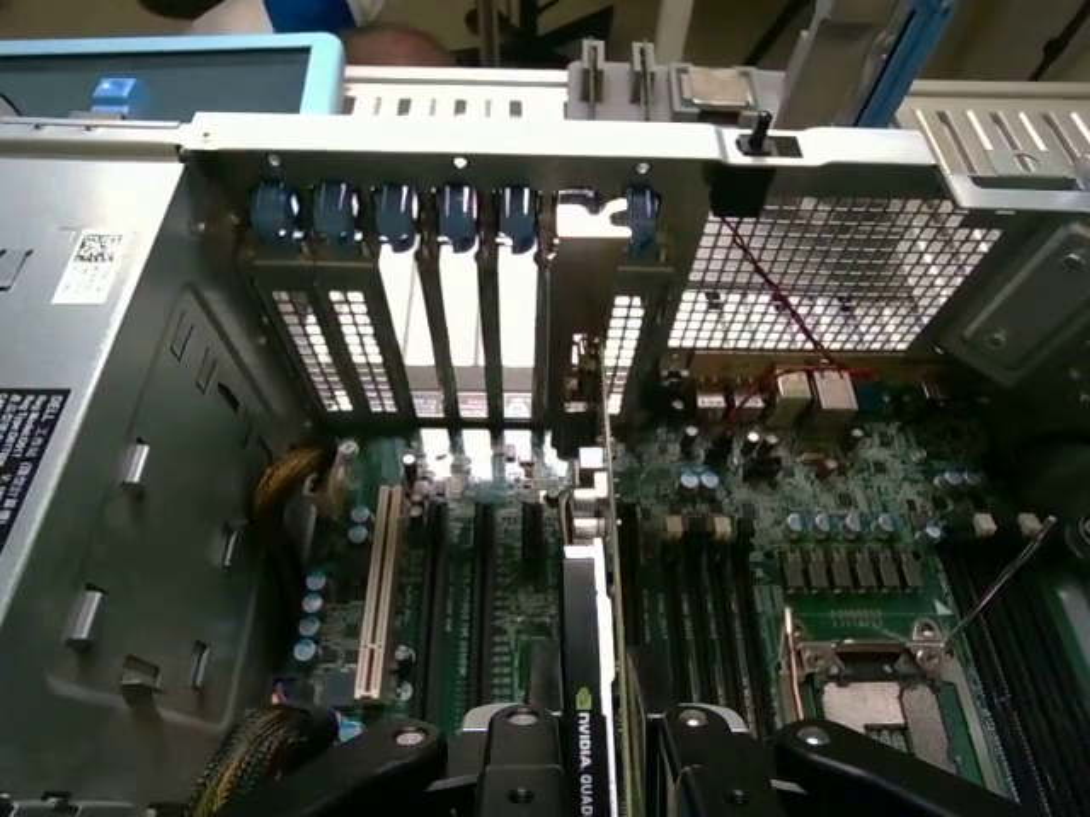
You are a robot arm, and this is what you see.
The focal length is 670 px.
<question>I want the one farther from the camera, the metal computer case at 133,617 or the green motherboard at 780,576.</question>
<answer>the green motherboard</answer>
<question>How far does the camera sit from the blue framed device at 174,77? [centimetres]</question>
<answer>44 cm</answer>
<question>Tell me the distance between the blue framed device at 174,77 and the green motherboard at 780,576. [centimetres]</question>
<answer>48 cm</answer>
